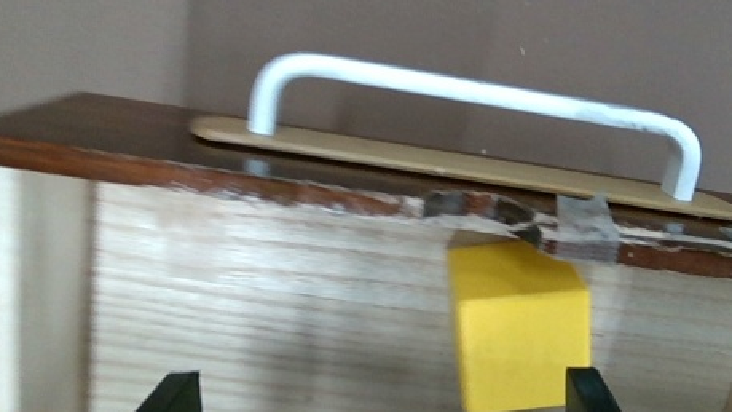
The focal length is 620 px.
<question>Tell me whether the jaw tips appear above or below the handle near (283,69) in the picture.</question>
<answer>Below.</answer>
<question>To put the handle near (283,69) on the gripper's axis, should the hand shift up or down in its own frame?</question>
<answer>Up.</answer>
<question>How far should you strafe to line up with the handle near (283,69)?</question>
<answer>Left: 3.8 centimetres.</answer>
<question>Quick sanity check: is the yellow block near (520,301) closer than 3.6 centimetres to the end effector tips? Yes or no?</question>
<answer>No.</answer>
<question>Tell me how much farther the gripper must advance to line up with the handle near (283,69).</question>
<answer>5.7 centimetres.</answer>
